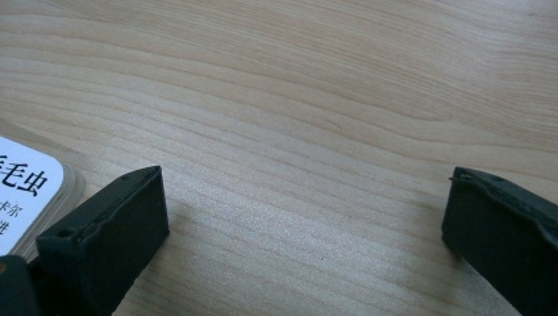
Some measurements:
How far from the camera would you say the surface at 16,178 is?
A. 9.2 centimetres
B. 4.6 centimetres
A
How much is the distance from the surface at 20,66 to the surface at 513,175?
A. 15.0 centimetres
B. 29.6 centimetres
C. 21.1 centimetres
C
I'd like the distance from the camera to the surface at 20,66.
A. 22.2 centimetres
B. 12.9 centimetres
B
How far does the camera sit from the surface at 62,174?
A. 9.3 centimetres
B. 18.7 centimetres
A
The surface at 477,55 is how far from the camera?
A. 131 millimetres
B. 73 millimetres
A
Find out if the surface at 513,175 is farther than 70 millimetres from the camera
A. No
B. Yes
B
